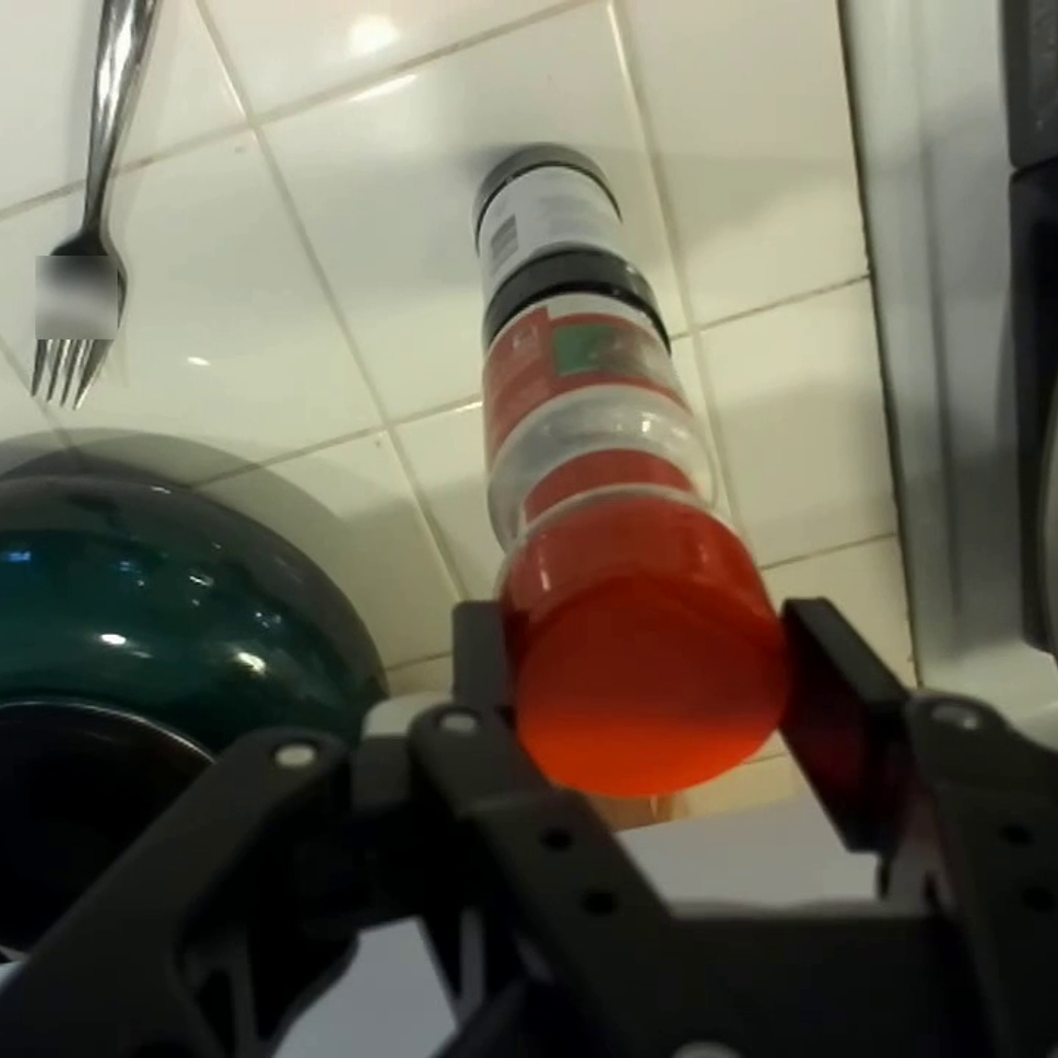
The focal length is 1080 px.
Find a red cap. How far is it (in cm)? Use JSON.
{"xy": [645, 648], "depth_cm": 15.3}
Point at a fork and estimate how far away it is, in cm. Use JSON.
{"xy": [102, 162], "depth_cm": 31.6}
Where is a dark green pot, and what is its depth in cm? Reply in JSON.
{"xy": [81, 588], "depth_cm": 34.1}
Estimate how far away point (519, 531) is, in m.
0.182
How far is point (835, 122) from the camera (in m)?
0.325
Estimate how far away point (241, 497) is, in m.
0.401
